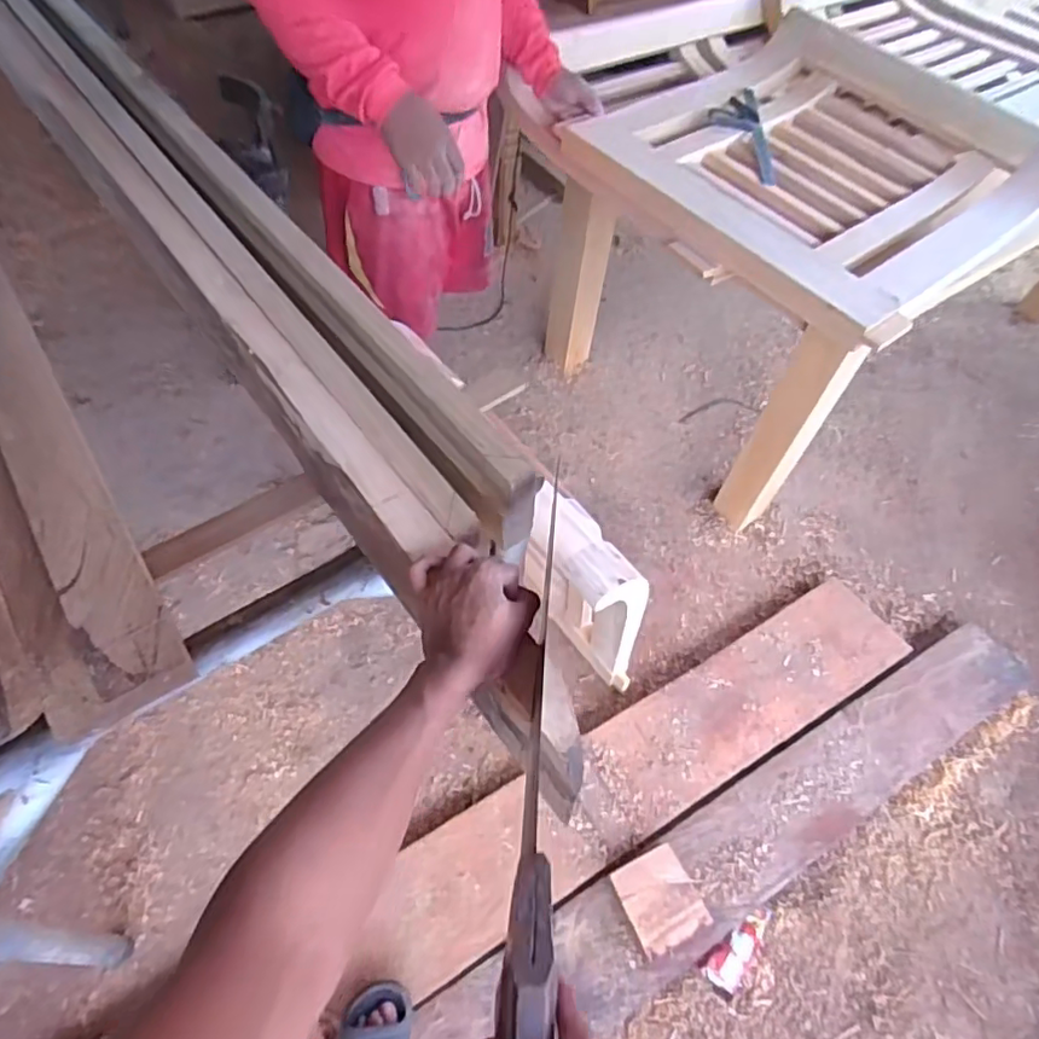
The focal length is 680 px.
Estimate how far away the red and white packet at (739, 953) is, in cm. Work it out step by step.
Opposite edges: (766, 912), (713, 987)
Physical span parallel to the image plane ≈ 16.6 cm
Apparent span = √((766 − 713)² + (987 − 912)²) = 92 px
Depth = focal length × physical span / apparent span = 680 × 16.6 / 92 = 122.7 cm
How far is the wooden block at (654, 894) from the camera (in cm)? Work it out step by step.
Opposite edges: (634, 859), (682, 943)
Physical span parallel to the image plane ≈ 17.1 cm
Apparent span = √((682 − 634)² + (943 − 859)²) = 97 px
Depth = focal length × physical span / apparent span = 680 × 17.1 / 97 = 119.9 cm
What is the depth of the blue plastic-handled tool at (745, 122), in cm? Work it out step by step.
Opposite edges: (724, 103), (775, 184)
Physical span parallel to the image plane ≈ 18.3 cm
Apparent span = √((775 − 724)² + (184 − 103)²) = 96 px
Depth = focal length × physical span / apparent span = 680 × 18.3 / 96 = 129.6 cm
